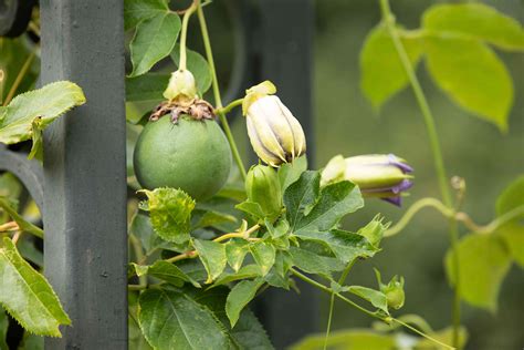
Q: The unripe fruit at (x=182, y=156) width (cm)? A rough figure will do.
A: 5 cm
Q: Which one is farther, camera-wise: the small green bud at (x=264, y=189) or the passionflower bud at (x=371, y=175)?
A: The passionflower bud
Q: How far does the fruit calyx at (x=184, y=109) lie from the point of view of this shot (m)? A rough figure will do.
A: 0.76 m
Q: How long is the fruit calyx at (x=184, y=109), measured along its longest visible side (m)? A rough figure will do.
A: 0.03 m
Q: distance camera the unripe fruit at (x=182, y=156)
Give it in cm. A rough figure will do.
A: 75 cm
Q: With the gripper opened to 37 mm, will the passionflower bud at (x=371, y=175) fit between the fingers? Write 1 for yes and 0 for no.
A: 1
